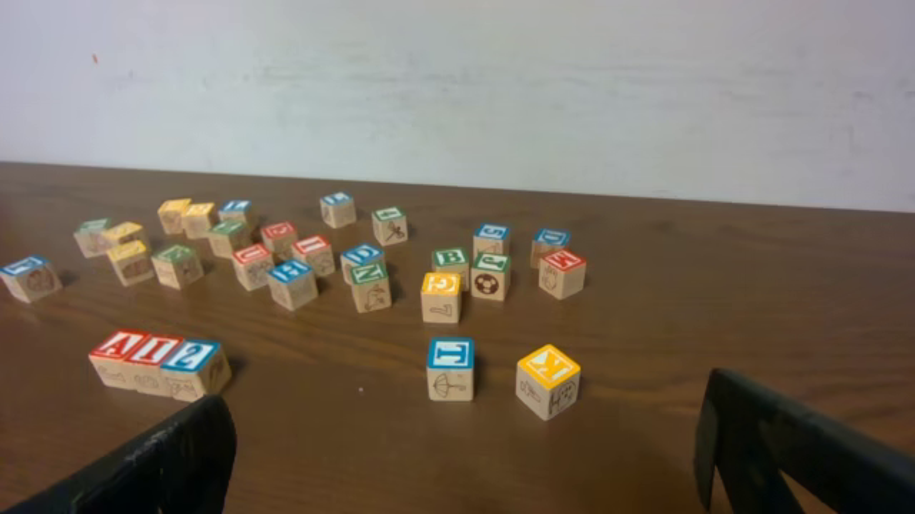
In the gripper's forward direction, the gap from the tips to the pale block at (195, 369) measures 17 cm.
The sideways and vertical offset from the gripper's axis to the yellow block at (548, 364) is 6 cm right and 12 cm down.
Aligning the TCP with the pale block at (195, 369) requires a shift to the left.
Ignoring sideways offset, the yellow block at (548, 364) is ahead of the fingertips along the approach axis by 17 cm.
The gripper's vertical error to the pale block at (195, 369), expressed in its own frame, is 12 cm down.
